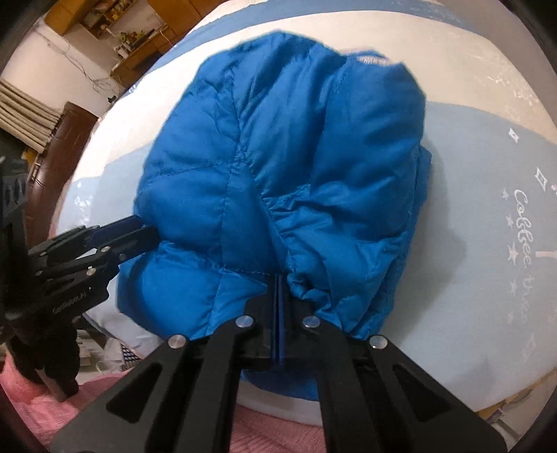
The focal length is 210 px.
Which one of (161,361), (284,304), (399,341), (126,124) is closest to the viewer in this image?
(161,361)

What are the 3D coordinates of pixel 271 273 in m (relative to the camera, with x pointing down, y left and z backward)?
(0.025, 0.004, -0.124)

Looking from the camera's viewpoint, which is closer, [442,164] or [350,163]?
[350,163]

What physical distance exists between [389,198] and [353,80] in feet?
0.204

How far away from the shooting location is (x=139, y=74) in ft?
5.534

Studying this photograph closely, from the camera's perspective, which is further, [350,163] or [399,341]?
[399,341]

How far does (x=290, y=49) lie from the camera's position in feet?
0.350

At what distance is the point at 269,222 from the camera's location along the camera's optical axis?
0.383ft

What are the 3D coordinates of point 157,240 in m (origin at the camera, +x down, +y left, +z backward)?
(0.009, 0.098, -0.154)

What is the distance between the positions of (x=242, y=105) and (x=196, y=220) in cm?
7.8

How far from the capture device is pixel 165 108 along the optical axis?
1.025 feet

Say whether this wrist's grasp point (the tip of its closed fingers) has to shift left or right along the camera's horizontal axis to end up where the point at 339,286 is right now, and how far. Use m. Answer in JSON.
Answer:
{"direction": "right", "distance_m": 0.028}

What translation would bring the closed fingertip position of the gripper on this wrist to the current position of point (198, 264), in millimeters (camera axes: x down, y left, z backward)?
(-13, 56, -8)

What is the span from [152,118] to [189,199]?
1.088 ft

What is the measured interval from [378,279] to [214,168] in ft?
0.367

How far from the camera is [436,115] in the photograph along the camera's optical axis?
15.2cm

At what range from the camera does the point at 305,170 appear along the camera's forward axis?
0.109 metres

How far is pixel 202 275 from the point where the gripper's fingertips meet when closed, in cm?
5.2

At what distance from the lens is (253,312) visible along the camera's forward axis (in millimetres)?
89

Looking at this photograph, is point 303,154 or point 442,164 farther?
point 442,164

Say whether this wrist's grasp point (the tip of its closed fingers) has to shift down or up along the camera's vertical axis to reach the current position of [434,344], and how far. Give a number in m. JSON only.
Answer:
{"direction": "down", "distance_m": 0.051}

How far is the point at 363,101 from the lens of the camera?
0.082 metres

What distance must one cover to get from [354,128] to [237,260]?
9.8 centimetres

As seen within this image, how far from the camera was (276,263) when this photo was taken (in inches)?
4.76

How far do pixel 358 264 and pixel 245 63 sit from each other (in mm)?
148

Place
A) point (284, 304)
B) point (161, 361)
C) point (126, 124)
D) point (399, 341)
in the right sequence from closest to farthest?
point (161, 361), point (284, 304), point (399, 341), point (126, 124)

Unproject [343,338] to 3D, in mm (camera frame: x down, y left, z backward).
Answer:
(39, -23, -66)
